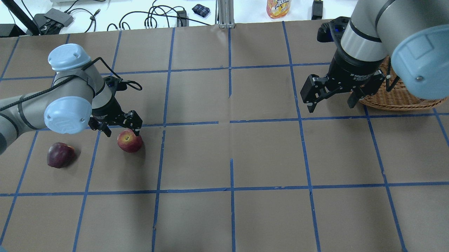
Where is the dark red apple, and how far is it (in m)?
(59, 155), 0.797 m
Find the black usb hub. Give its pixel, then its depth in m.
(56, 16), 1.235 m
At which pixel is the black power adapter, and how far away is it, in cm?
(316, 8), 115.8 cm
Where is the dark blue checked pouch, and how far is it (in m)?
(202, 11), 1.208 m
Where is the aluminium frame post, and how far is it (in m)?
(225, 7), 0.975 m
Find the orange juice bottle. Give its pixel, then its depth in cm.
(275, 8), 114.6 cm
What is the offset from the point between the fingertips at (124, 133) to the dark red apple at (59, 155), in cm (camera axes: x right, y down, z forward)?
-21.5, 7.0, 1.5
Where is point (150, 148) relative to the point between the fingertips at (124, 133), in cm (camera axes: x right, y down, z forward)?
6.1, 5.4, 8.0
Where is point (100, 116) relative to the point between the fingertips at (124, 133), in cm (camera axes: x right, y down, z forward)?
-0.7, -5.1, -13.5
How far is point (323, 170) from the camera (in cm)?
79.7
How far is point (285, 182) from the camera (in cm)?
78.9
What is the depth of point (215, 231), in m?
0.737
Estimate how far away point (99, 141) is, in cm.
87.9
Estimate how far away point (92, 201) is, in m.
0.797
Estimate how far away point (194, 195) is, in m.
0.784
